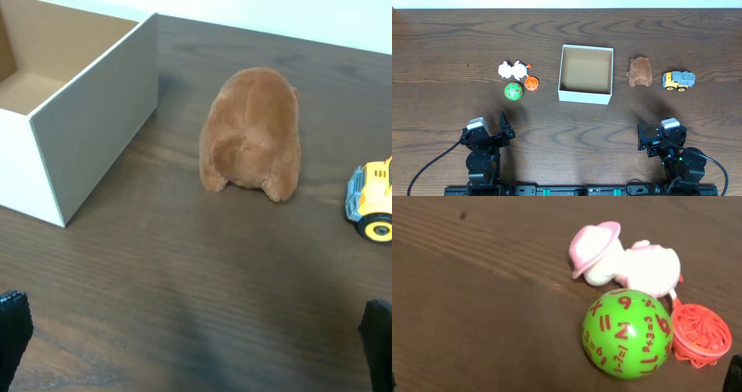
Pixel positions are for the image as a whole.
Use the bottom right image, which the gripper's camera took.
For the fingertips to be even with the pink-and-white toy @ (625, 261), the arm must advance 22.1 centimeters.
Aligning the TCP with the pink-and-white toy @ (625, 261) requires a shift to the right.
From the fingertips, the distance to the orange lattice ball @ (700, 333) comes to 22.9 centimeters.
Distance from the fingertips to the green numbered ball @ (627, 333): 14.9 centimeters.
